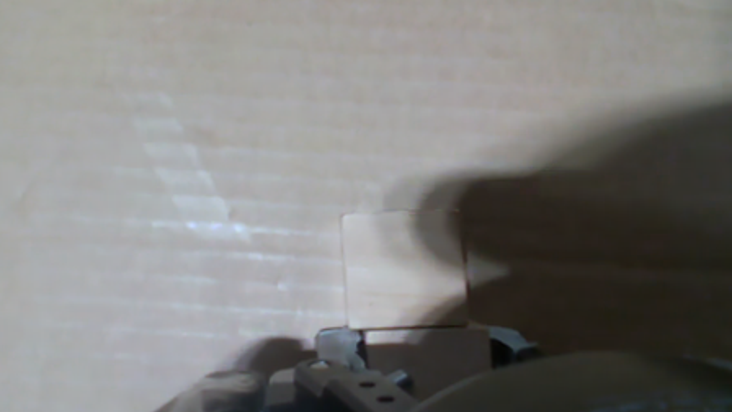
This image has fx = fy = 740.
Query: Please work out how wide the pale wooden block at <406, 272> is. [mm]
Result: approximately 32 mm
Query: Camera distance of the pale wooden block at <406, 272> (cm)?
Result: approximately 21 cm
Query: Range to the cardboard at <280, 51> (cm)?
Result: approximately 23 cm
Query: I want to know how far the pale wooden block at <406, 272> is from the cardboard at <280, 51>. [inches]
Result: approximately 3 in
